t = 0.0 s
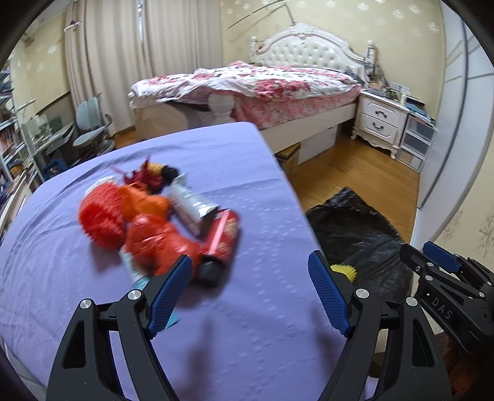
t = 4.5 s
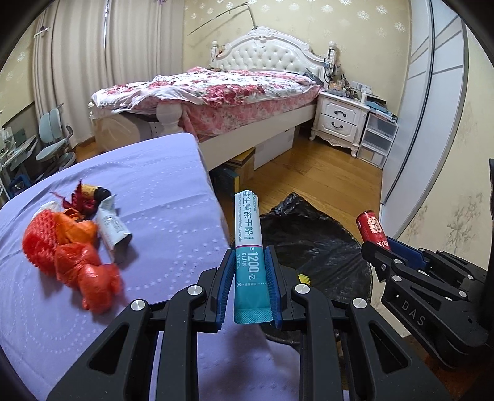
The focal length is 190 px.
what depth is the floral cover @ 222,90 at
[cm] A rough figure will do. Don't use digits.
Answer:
Seventy centimetres
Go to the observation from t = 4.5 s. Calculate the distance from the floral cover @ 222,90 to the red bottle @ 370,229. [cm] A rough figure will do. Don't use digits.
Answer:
Eighty centimetres
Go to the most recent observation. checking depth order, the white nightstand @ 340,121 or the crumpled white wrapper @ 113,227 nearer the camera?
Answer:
The crumpled white wrapper
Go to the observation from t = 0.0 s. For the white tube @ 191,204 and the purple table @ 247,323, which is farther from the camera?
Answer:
The white tube
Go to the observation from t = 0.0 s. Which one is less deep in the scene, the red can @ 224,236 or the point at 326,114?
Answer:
The red can @ 224,236
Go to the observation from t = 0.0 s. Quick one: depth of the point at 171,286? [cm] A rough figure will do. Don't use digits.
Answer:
Eight centimetres
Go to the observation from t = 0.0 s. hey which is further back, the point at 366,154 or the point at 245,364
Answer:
The point at 366,154
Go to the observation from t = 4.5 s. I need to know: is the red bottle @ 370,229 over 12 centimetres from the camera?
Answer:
Yes
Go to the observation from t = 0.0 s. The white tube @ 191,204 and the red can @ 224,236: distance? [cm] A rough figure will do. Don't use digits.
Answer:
Five centimetres
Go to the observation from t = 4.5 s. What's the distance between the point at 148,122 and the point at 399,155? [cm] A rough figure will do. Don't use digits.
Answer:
One hundred sixty-one centimetres
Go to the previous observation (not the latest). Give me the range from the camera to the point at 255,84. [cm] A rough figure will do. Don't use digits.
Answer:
Sixty-seven centimetres
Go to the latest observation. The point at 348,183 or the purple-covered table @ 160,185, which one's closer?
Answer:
The purple-covered table @ 160,185
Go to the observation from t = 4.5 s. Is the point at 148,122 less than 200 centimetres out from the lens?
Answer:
Yes
